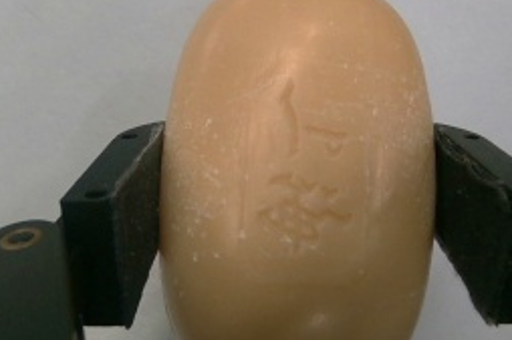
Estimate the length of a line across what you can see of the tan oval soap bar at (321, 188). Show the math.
Real size ≈ 5.3 cm
Edges: (162, 188), (432, 188)
Size in pixels = 432 − 162 = 270 px
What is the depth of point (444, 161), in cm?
9.1
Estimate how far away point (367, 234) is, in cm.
7.7
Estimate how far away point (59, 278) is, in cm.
6.2
